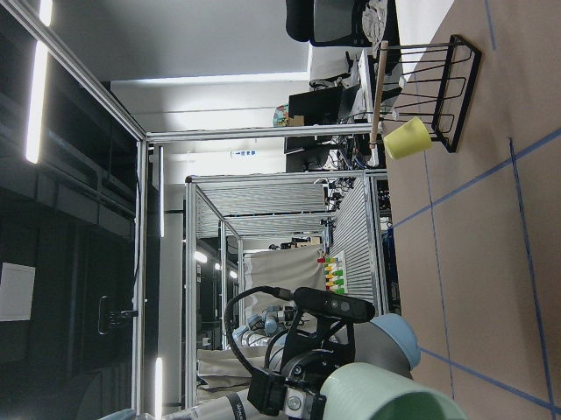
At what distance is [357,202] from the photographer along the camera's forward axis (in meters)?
2.319

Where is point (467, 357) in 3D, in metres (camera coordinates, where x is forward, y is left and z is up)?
(0.917, -0.422, -0.338)

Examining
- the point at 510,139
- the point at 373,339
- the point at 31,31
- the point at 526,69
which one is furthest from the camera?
the point at 31,31

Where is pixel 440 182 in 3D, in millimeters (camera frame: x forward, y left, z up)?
(1016, -398, 66)

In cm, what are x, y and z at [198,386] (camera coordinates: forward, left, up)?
(193.8, 39.7, -85.2)

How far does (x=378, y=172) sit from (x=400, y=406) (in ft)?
6.107

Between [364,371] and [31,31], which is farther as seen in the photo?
[31,31]

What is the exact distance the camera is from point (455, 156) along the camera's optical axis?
0.920 meters

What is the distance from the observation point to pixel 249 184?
92.53 inches

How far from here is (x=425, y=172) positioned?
1119mm

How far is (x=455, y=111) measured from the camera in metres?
0.905

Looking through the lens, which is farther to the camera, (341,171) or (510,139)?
(341,171)

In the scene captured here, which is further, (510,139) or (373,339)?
(510,139)

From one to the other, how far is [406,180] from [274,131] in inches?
20.28

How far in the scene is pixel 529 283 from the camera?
665mm

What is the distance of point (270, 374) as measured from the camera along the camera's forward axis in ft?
1.150

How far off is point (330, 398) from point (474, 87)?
722mm

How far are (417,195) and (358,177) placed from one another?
0.966 metres

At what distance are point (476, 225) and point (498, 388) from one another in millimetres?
321

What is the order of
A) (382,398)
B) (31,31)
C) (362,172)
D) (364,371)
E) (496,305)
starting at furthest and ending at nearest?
(362,172)
(31,31)
(496,305)
(364,371)
(382,398)

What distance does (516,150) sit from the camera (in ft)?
2.233

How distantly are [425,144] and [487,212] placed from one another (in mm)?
187

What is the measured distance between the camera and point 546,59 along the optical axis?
590mm
